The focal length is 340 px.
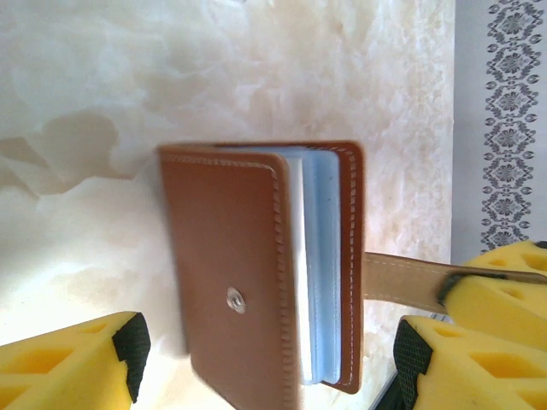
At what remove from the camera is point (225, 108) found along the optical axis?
6.82 inches

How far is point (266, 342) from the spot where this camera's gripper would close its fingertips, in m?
0.023

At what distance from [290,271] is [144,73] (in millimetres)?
102

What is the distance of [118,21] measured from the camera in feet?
0.423

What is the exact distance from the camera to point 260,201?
10.0cm

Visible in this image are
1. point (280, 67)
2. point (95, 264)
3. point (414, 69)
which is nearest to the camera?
point (95, 264)

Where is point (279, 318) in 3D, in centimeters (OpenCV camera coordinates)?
(0.4, 3.5, 10.6)

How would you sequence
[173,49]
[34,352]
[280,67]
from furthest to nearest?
1. [280,67]
2. [173,49]
3. [34,352]

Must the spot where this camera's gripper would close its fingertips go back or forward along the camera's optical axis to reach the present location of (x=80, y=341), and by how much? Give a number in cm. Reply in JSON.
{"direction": "back", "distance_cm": 2.1}

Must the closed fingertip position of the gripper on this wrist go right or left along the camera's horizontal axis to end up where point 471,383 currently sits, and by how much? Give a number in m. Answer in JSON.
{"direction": "right", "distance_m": 0.036}

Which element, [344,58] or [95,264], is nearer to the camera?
[95,264]

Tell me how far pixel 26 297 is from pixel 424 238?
0.460 metres

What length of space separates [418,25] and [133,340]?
1.485ft

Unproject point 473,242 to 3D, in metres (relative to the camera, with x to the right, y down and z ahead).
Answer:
(0.381, 0.064, 0.619)

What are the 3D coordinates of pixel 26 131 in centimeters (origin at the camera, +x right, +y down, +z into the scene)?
(-7.9, -2.5, 10.9)

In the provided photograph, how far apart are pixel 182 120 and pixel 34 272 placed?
0.085 meters

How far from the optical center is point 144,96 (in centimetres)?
13.9

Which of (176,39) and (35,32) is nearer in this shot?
(35,32)

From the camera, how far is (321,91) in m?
0.242

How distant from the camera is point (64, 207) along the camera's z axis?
11.9 centimetres

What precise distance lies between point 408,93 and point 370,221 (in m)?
0.170

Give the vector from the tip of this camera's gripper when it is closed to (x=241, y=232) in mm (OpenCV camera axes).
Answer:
(-9, -26, 17)

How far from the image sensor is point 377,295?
5.09 inches

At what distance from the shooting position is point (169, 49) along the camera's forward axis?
0.147 m

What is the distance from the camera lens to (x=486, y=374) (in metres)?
0.060

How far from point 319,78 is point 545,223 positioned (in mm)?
543

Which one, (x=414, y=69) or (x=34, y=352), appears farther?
(x=414, y=69)
